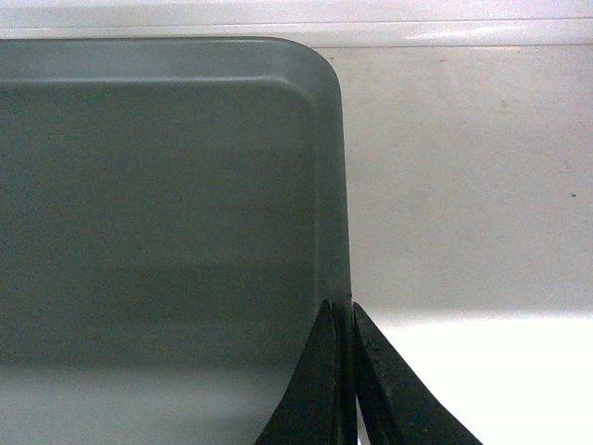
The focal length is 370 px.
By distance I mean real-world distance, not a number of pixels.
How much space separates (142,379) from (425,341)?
125mm

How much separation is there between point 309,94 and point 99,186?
0.107 m

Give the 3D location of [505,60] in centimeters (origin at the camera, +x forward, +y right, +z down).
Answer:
(27.8, 15.5, -12.7)

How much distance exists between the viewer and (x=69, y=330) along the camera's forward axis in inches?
4.27

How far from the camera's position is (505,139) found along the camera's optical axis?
9.40 inches

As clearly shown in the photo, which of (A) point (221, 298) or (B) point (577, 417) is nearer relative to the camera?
(A) point (221, 298)

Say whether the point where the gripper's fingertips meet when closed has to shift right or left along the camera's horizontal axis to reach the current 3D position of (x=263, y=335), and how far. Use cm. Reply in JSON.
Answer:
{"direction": "left", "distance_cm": 2.0}

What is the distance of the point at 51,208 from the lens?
0.132 meters

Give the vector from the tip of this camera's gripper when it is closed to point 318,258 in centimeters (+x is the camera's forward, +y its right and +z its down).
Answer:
(2.8, -0.3, -1.2)

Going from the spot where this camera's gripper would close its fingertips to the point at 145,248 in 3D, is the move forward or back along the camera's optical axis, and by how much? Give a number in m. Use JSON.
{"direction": "forward", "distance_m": 0.021}

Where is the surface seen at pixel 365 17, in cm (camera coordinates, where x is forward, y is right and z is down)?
(26.9, 4.8, -15.4)

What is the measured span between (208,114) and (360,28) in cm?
17.7

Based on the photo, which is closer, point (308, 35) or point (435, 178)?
point (435, 178)

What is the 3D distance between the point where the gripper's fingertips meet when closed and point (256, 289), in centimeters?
2.9

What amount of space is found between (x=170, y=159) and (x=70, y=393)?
0.084 metres

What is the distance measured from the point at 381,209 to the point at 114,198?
0.135m

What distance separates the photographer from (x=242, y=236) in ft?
0.417

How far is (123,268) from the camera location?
0.119 m

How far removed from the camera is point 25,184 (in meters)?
0.138

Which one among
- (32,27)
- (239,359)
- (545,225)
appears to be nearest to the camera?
(239,359)

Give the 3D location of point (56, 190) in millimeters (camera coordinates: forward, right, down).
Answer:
(136, -90, -14)

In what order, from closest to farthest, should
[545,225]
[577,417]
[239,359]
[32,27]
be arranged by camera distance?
[239,359] → [577,417] → [545,225] → [32,27]

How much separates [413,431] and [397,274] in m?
0.131

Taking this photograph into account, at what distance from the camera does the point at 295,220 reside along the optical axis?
5.55 inches

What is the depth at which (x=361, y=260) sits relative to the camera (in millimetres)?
187

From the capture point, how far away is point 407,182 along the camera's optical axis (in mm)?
222

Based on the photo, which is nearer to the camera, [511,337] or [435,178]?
[511,337]
